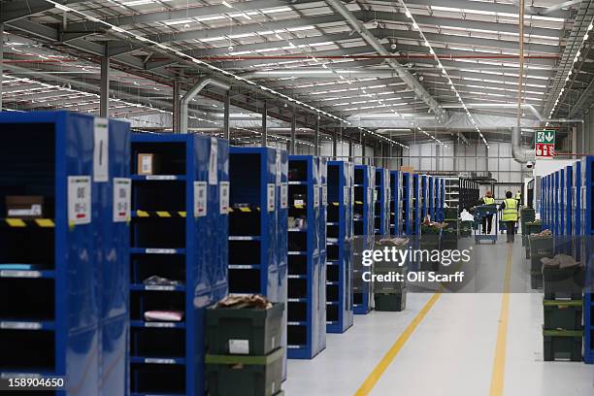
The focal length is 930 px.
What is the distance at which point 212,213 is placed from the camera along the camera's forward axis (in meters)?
7.98

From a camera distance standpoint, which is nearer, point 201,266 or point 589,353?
point 201,266

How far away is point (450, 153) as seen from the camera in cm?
5562

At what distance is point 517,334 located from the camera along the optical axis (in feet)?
44.2

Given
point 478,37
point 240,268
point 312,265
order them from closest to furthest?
point 240,268 < point 312,265 < point 478,37

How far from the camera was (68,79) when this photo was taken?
77.7ft

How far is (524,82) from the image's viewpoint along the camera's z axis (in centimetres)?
2705

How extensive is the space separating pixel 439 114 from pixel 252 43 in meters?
14.9

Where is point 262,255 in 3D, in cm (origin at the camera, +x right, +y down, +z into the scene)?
(-35, 58, 938)

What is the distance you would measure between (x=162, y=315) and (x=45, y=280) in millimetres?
1450

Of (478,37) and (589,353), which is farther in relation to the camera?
(478,37)

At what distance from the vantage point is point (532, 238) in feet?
60.6

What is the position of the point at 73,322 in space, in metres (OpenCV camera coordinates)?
(-1.34, 0.74, 5.54)

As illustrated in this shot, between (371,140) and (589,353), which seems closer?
(589,353)

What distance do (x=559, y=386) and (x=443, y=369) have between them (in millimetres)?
1452

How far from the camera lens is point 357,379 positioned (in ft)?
32.8

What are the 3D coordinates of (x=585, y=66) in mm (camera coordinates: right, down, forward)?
(7146, -3255, 22969)

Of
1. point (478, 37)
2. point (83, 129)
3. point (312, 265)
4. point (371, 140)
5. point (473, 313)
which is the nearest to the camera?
point (83, 129)

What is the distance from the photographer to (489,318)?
15172 mm

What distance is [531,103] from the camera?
3231cm

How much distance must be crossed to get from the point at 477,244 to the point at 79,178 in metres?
25.2

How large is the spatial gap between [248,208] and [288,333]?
8.80 ft

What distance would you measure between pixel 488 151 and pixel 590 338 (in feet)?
149
